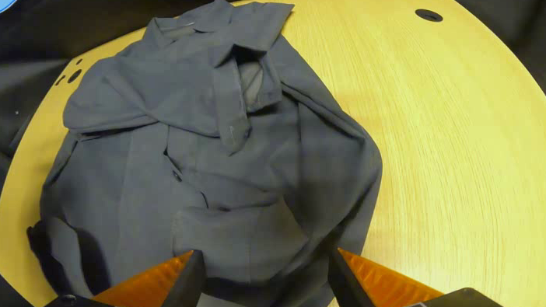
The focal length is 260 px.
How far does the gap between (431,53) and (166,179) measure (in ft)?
1.322

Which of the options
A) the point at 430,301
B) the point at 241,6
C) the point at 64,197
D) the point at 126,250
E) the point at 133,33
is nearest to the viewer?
the point at 430,301

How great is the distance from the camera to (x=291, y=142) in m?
0.246

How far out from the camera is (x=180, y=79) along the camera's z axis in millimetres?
329

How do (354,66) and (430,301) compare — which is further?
(354,66)

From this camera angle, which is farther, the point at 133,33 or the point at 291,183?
the point at 133,33

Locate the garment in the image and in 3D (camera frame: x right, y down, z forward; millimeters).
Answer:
(211, 168), at (-63, 17, 247)

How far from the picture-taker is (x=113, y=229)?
23.3 cm

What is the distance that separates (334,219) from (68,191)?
1.213ft

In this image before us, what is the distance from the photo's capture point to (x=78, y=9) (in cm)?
35.0

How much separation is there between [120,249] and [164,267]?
0.520 feet

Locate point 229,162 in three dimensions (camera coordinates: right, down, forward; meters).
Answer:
(-0.043, 0.011, 0.247)

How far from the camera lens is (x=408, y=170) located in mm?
213

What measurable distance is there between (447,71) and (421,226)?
0.778 ft

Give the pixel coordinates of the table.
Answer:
(460, 137)

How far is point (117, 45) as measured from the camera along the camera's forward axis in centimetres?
49.7

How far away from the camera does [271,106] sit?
27.5cm

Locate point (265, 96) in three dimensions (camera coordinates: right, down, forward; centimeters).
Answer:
(-0.7, -6.6, 25.0)

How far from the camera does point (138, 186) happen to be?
0.255 meters
